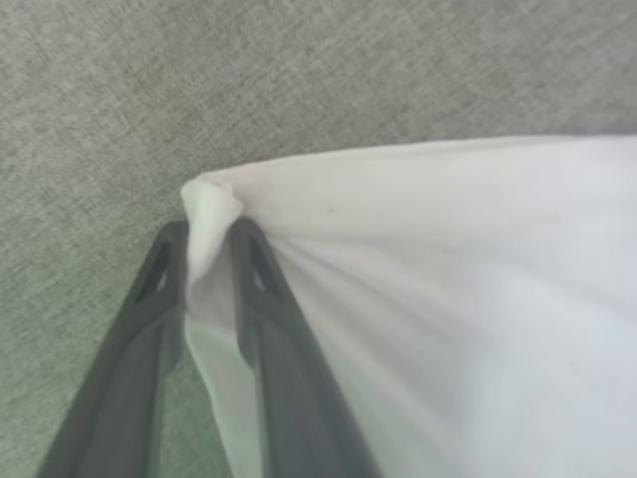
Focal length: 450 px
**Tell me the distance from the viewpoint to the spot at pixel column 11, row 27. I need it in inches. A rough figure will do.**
3 inches

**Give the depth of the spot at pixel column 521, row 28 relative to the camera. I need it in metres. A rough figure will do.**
0.08 metres

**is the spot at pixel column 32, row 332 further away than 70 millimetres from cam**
Yes

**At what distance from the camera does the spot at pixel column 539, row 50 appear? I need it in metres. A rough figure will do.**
0.08 metres

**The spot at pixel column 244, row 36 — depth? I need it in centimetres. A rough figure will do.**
7 centimetres

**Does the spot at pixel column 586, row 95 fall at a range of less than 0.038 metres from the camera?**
No

